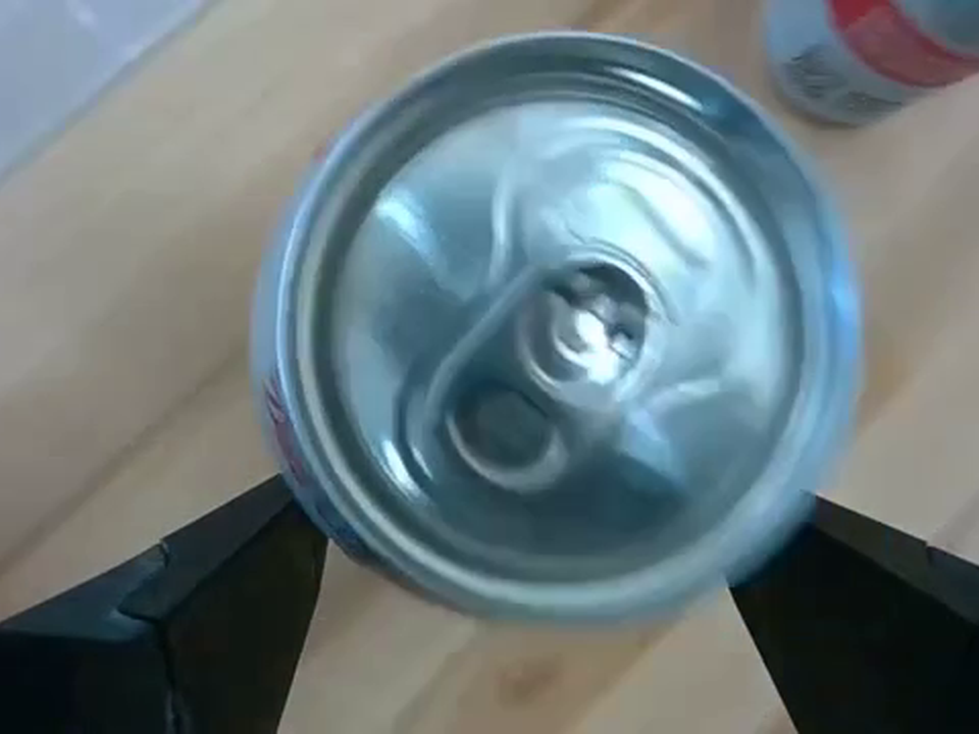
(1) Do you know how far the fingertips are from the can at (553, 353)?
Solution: 3.6 cm
